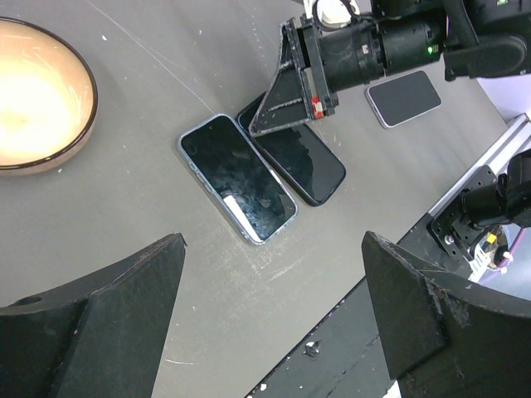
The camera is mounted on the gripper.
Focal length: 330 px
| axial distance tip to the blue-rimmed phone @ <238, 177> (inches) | 6.8 |
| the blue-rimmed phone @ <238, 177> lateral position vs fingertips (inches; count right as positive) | -1.5 |
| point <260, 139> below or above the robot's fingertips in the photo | above |
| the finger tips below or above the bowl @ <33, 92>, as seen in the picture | below |
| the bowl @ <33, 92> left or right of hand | left |
